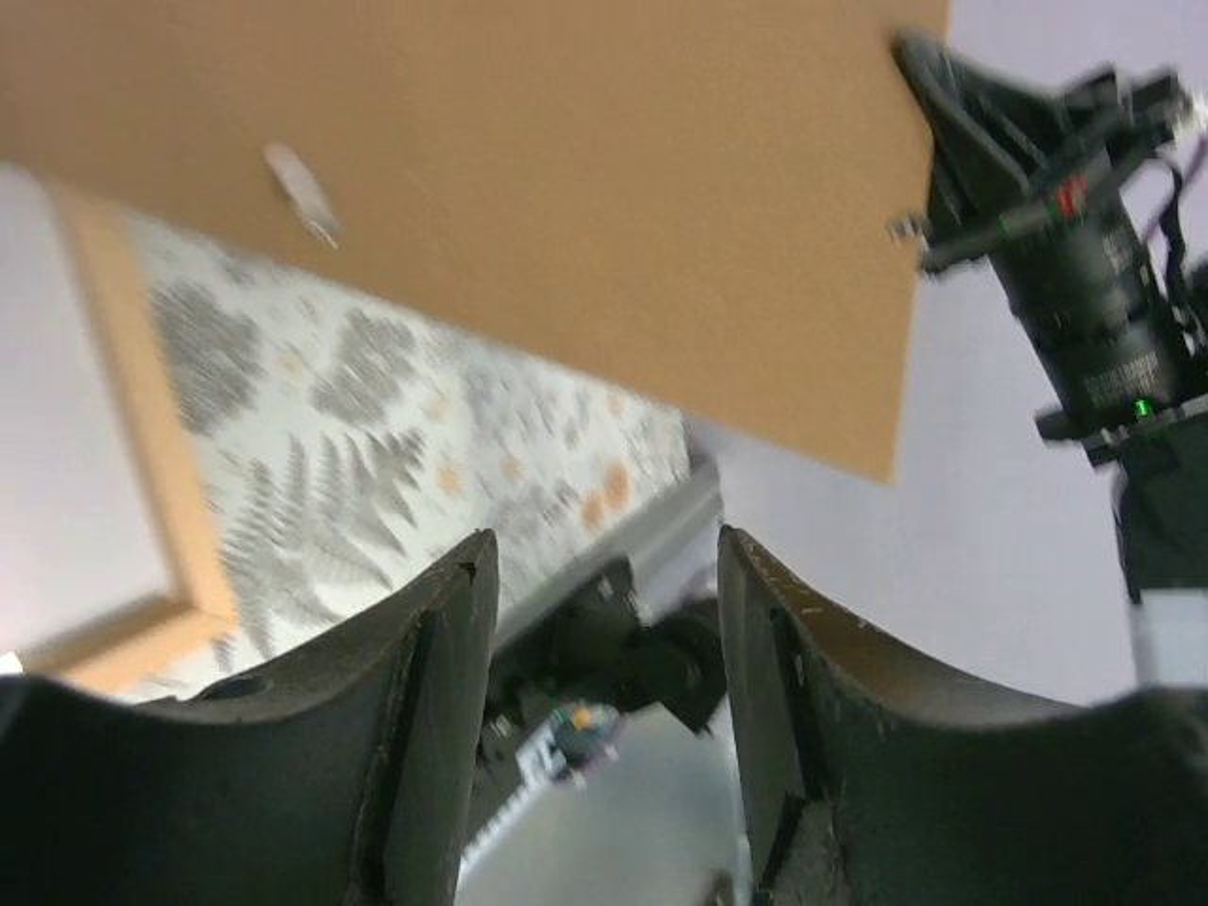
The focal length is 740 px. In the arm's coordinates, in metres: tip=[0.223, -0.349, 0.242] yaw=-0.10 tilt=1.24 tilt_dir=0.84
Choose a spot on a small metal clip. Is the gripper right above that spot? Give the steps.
Small metal clip: at (295, 178)
Going straight down, the gripper lands at: (55, 512)
Error right in the image ≈ -0.011 m, after correcting for the viewing angle (in raw pixels, the point is right of the landing spot)
Error up in the image ≈ 0.089 m
Image right, in the arm's axes = (cos(yaw), sin(yaw)) = (cos(-0.10), sin(-0.10)) = (0.995, -0.100)
Image up, in the arm's axes = (-sin(yaw), cos(yaw)) = (0.100, 0.995)
Move = error right × image right + error up × image up = -0.011 × (0.995, -0.100) + 0.089 × (0.100, 0.995) = (-0.002, 0.090) m
New position = tip + move = (0.223, -0.349) + (-0.002, 0.090) = (0.221, -0.259) m
Distance to move = √((-0.002)² + 0.090²) = 0.090 m
Lined up (within 0.02 m)? 0.090 ≥ 0.02, so no
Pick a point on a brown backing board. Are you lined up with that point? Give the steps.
Brown backing board: at (644, 193)
Going straight down, the gripper lands at: (55, 512)
Error right in the image ≈ 0.069 m
Error up in the image ≈ 0.100 m
Image right, in the arm's axes = (cos(yaw), sin(yaw)) = (cos(-0.10), sin(-0.10)) = (0.995, -0.100)
Image up, in the arm's axes = (-sin(yaw), cos(yaw)) = (0.100, 0.995)
Move = error right × image right + error up × image up = 0.069 × (0.995, -0.100) + 0.100 × (0.100, 0.995) = (0.079, 0.093) m
New position = tip + move = (0.223, -0.349) + (0.079, 0.093) = (0.302, -0.256) m
Distance to move = √(0.079² + 0.093²) = 0.122 m
Lined up (within 0.02 m)? 0.122 ≥ 0.02, so no
